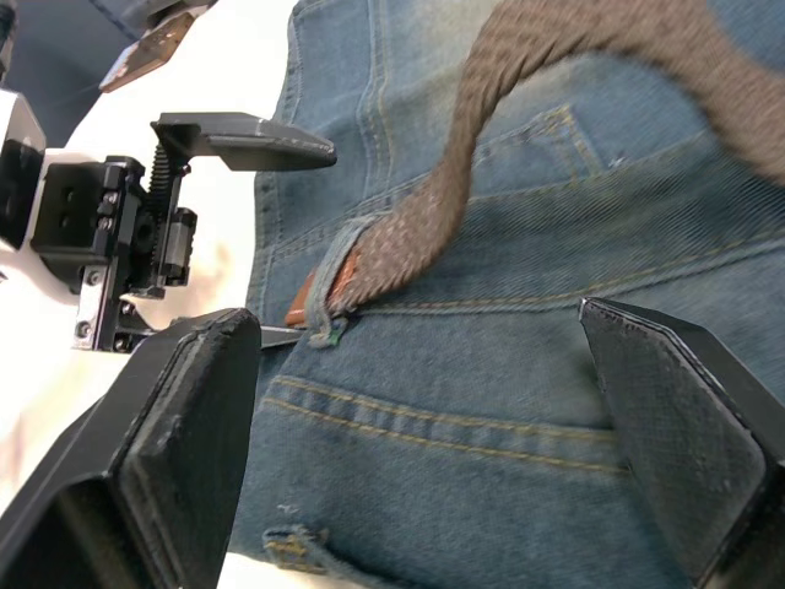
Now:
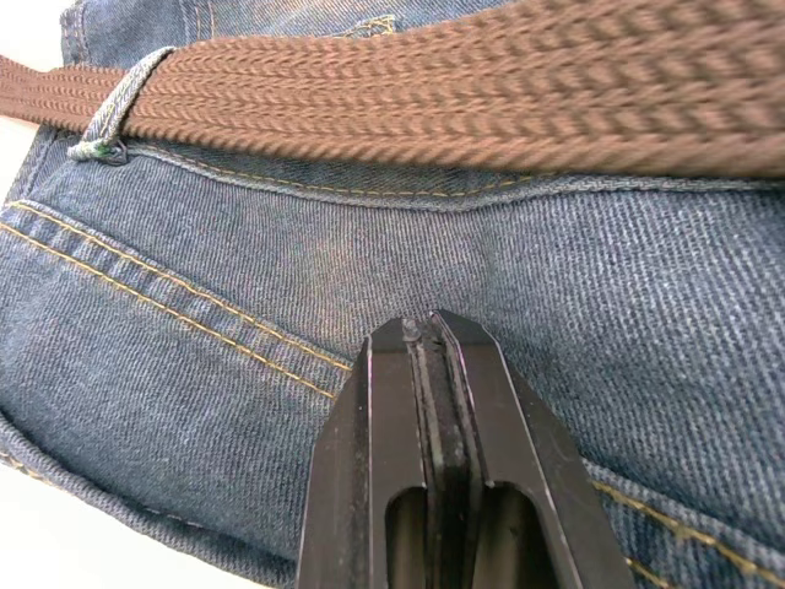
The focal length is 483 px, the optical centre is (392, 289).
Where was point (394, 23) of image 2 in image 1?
[569, 114]
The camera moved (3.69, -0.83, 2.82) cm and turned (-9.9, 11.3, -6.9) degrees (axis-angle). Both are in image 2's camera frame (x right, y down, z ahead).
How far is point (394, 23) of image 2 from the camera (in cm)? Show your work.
In image 1: (569, 114)
Lens distortion: small
Without the rotation = (569, 114) rotated by (9.9, -11.3, 6.9) degrees = (501, 44)
Disparity in x = 501 - 394 = 107 px
Pixels from centre = 501 - 392 = 109 px
Depth = (focal length · move right - pixels from centre · move ahead) / disparity = (483 · 3.69 - 109 · 2.82) / 107 = (1782.27 - 307.38) / 107 = 1474.89 / 107 = 13.8 cm
